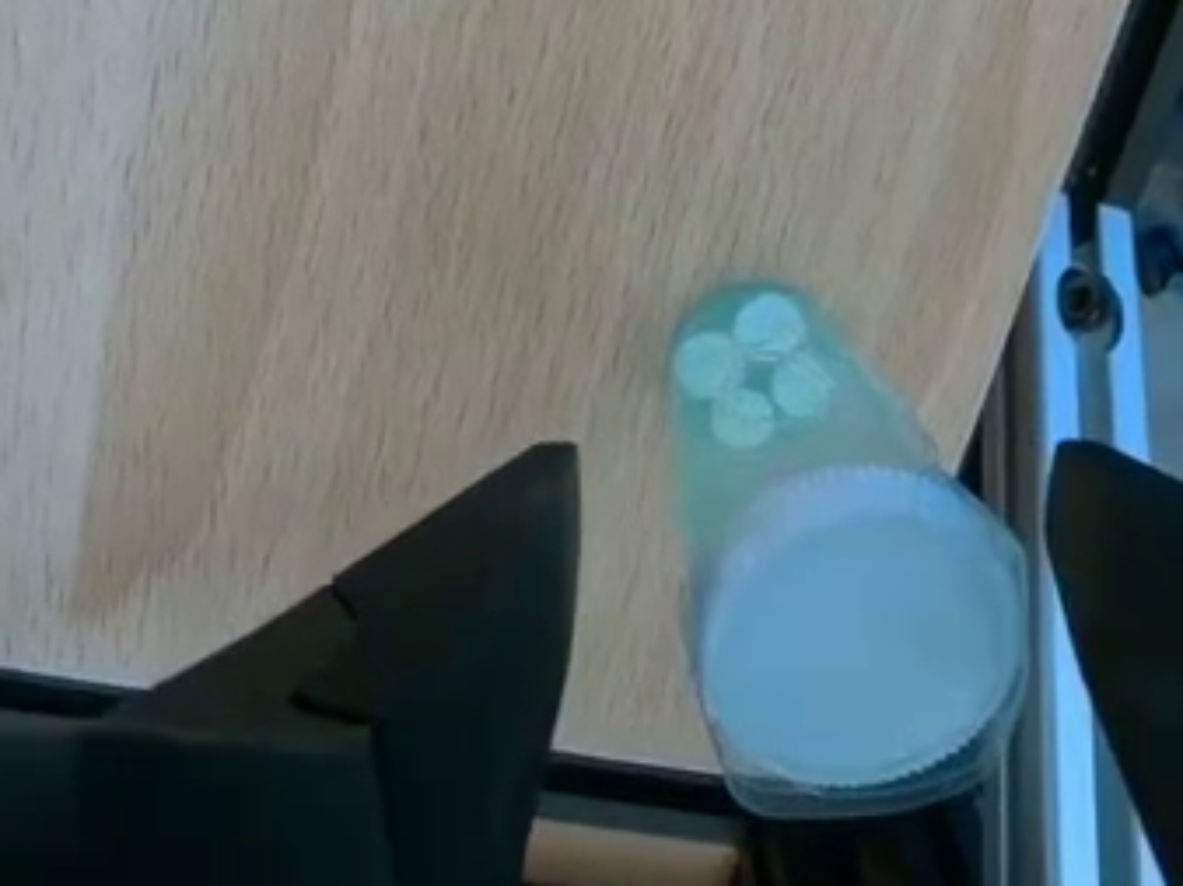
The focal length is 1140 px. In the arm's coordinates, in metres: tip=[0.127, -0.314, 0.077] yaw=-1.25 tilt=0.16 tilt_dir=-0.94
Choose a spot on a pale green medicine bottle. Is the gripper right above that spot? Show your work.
Pale green medicine bottle: pixel (806, 551)
Going straight down, the gripper lands at: (807, 498)
Error right in the picture ≈ -0.005 m
Error up in the picture ≈ 0.005 m (measured in the arm's xy plane; from this camera angle, the point appears below the landing spot)
Picture right, in the arm's axes = (cos(yaw), sin(yaw)) = (cos(-1.25), sin(-1.25)) = (0.315, -0.949)
Picture up, in the arm's axes = (-sin(yaw), cos(yaw)) = (0.949, 0.315)
Move = error right × picture right + error up × picture up = -0.005 × (0.315, -0.949) + 0.005 × (0.949, 0.315) = (0.003, 0.006) m
Target = tip + move = (0.127, -0.314) + (0.003, 0.006) = (0.130, -0.308) m
Length of the move = √(0.003² + 0.006²) = 0.007 m
Lined up (within 0.02 m)? 0.007 < 0.02, so yes
